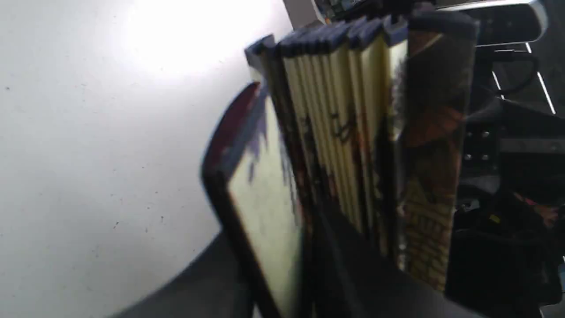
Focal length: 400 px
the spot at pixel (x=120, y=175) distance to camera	0.22 meters
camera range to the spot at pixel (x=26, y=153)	0.17 meters
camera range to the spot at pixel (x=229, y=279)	0.07 meters
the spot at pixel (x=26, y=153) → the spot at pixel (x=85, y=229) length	0.04 meters
